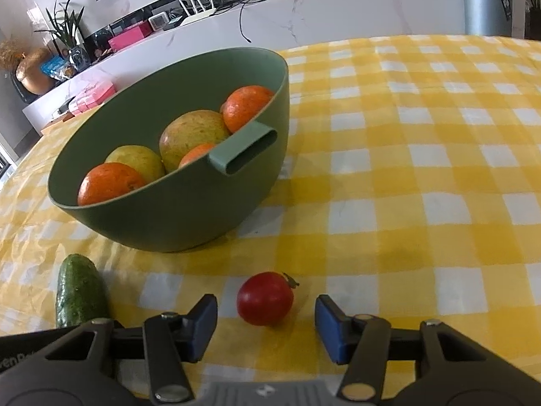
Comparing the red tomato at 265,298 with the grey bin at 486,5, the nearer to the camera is the red tomato.
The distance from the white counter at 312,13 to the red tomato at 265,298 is 156.1 centimeters.
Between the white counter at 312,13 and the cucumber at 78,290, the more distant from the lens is the white counter.
